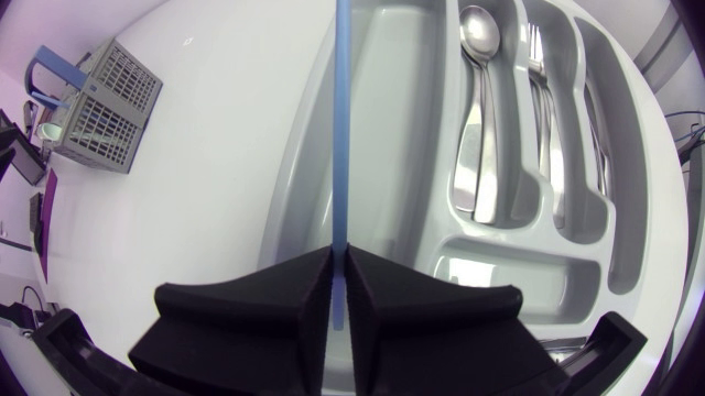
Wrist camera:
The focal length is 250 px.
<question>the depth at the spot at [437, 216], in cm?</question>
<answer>11.6 cm</answer>
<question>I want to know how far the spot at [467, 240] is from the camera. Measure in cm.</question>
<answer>11.3 cm</answer>
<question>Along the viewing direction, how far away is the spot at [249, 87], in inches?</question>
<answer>8.9 in</answer>
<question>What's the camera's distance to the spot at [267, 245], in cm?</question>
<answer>13.4 cm</answer>
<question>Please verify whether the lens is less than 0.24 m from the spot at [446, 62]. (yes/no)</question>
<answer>yes</answer>
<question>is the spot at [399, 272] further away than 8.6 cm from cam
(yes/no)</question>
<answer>no</answer>
